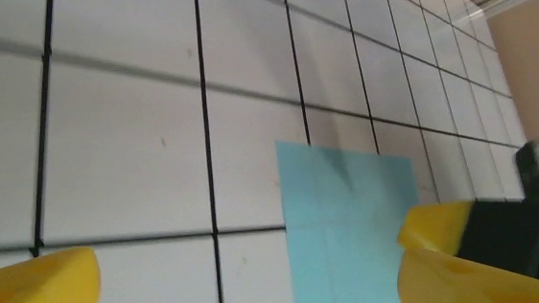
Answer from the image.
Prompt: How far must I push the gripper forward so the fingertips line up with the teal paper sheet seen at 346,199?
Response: 0.19m

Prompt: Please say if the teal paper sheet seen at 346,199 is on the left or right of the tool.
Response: right

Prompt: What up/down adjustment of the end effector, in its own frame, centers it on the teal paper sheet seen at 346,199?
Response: down 0.12m

